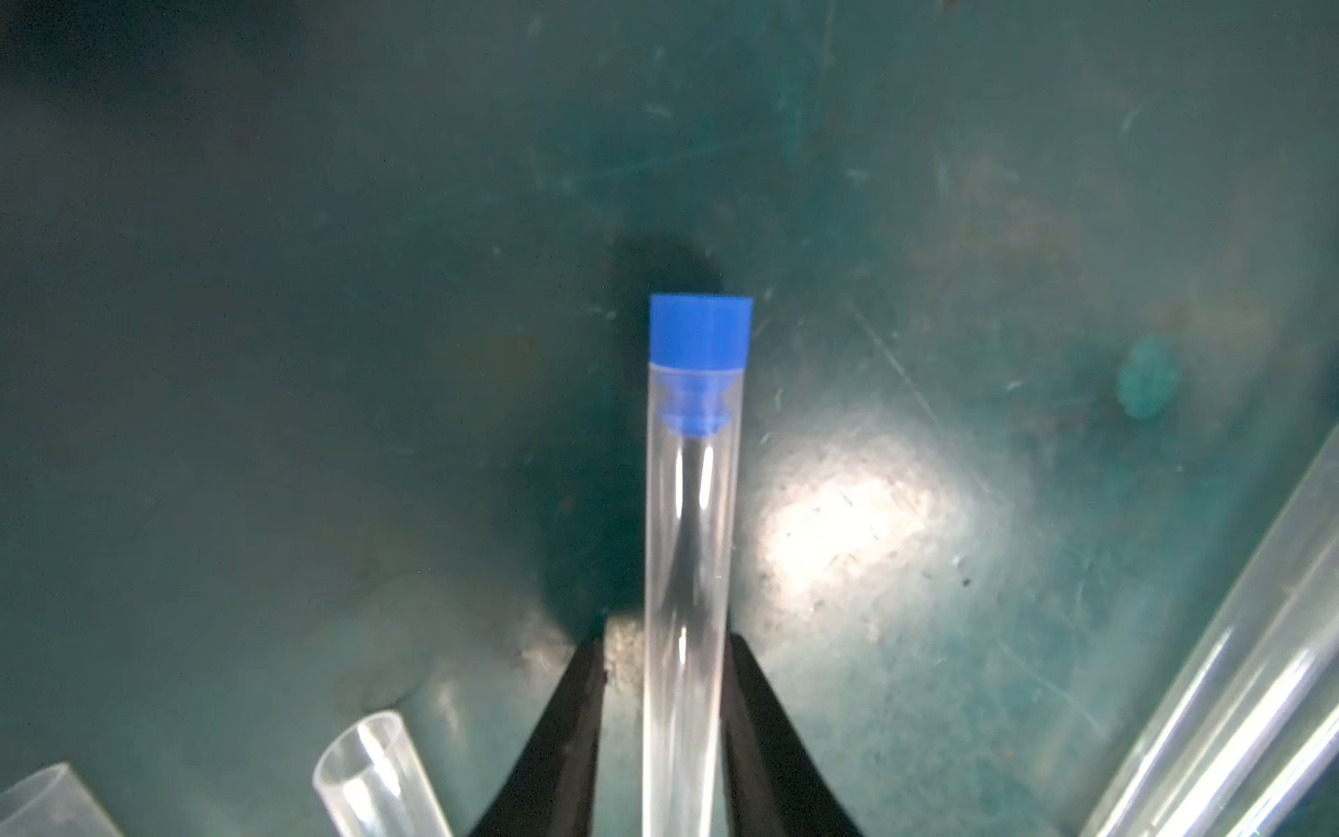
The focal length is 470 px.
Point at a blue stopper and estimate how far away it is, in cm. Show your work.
Pixel: (699, 326)
Endpoints: (650, 331), (750, 334)
Size in the image = √((750 - 650)² + (334 - 331)²) = 100 px
Physical size ≈ 1.5 cm
Distance = focal length · physical size / size in the image = 470 · 1.5 / 100 = 7.0 cm
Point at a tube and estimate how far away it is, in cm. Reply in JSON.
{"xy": [369, 780], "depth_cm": 9.4}
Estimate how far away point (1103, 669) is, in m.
0.10
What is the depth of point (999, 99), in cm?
7.1
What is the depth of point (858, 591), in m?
0.09
